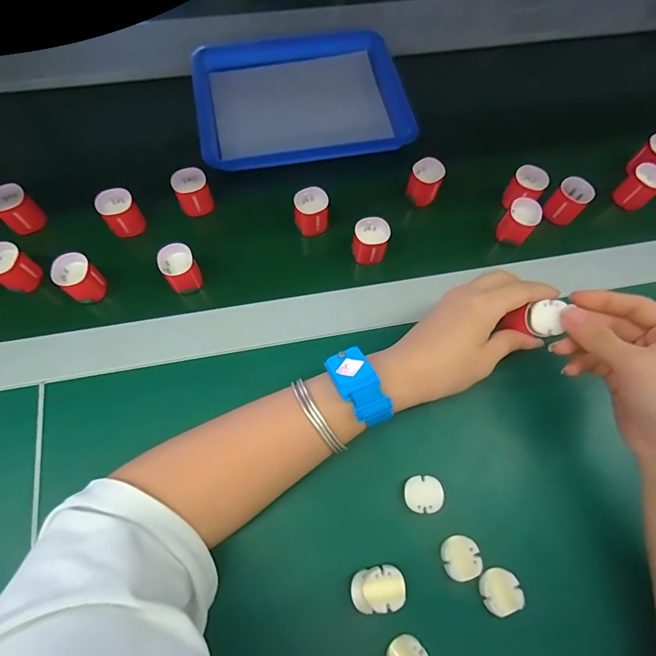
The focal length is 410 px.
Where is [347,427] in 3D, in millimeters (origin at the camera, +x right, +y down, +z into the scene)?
(13, 66, 273)

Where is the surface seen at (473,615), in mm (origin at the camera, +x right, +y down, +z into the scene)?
(98, 193, 279)

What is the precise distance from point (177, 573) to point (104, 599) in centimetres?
5.4

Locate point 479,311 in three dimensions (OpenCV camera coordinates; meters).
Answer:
(0.100, -0.011, 0.274)

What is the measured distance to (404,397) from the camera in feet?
0.927

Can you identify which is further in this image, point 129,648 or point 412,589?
point 412,589

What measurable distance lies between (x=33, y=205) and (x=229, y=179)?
18.0 centimetres

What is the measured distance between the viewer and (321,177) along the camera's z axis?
43.1cm

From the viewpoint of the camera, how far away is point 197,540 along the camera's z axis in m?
0.242

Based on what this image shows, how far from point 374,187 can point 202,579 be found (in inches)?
14.83

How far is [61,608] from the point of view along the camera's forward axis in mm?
171

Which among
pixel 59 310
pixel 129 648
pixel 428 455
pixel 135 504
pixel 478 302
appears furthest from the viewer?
pixel 59 310

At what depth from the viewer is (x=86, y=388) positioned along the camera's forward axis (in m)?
0.331

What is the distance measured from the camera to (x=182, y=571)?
229 millimetres

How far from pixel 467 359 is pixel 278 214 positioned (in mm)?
249

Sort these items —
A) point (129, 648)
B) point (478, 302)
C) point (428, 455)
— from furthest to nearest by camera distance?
point (428, 455) → point (478, 302) → point (129, 648)

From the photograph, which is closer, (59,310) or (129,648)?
(129,648)

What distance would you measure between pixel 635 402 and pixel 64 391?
1.330 feet

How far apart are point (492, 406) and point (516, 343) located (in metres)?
0.060

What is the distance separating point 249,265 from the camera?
0.417m

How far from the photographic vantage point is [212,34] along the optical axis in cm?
86.2

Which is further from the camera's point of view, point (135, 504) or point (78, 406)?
point (78, 406)

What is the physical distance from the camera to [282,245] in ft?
1.393
